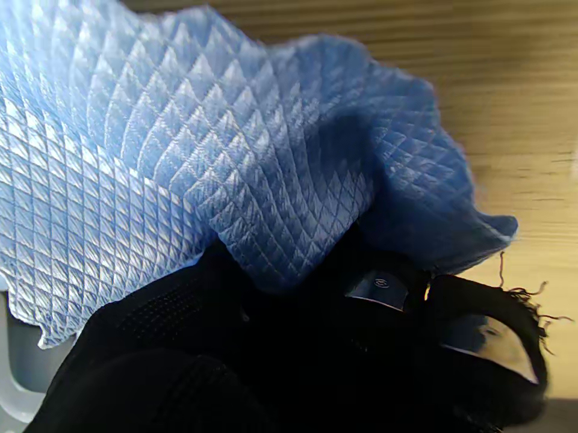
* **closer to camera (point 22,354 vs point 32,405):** point 32,405
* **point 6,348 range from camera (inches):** 6.7
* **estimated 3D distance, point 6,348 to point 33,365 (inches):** 0.7
